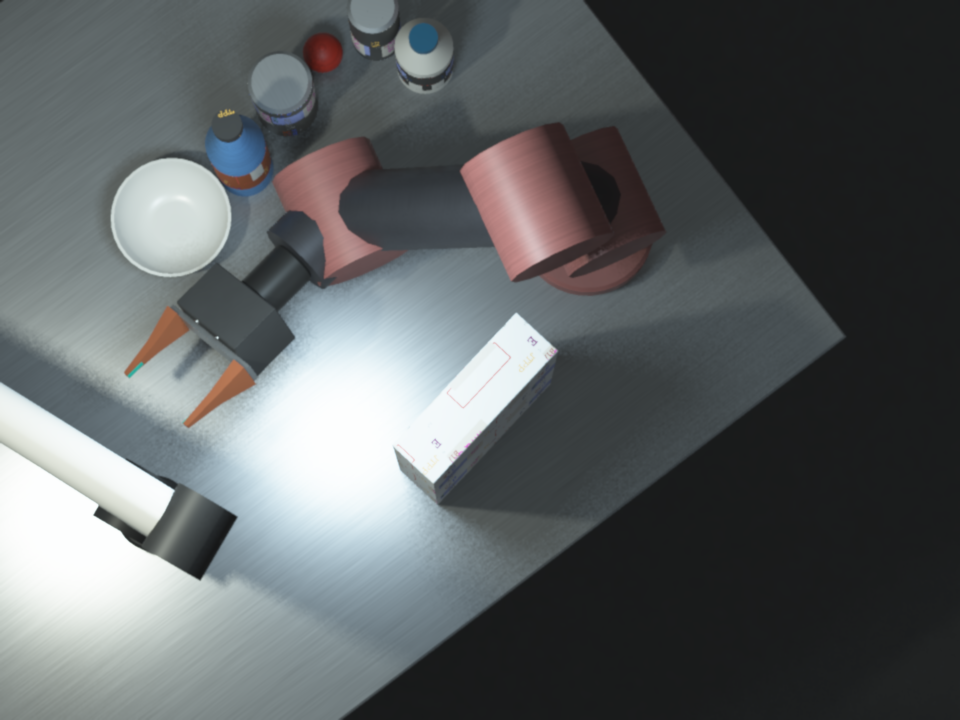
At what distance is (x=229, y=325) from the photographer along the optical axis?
282.1cm

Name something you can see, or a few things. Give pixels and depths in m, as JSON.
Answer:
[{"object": "ball", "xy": [322, 52], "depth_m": 3.005}]

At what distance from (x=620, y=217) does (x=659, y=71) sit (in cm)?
94.9

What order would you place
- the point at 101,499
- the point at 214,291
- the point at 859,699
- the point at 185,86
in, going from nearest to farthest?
the point at 101,499, the point at 214,291, the point at 185,86, the point at 859,699

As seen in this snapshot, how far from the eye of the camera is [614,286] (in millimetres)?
2987

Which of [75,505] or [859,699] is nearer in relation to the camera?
[75,505]

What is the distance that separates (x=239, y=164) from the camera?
288.0 centimetres

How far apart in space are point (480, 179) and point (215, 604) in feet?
1.929

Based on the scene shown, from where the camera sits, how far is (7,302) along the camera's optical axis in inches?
118.69

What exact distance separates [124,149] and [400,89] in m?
0.300

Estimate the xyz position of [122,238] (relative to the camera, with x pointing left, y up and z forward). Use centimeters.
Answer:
(37.4, 12.7, 299.0)

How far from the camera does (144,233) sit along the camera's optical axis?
118.84 inches

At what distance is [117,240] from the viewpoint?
297.6cm

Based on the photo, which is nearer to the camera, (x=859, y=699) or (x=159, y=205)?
(x=159, y=205)

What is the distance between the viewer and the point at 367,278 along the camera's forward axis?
301.9cm

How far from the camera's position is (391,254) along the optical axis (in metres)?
2.890

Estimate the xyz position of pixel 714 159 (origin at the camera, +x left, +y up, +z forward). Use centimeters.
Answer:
(-30.4, 26.0, 370.2)

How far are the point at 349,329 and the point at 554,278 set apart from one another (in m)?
0.224
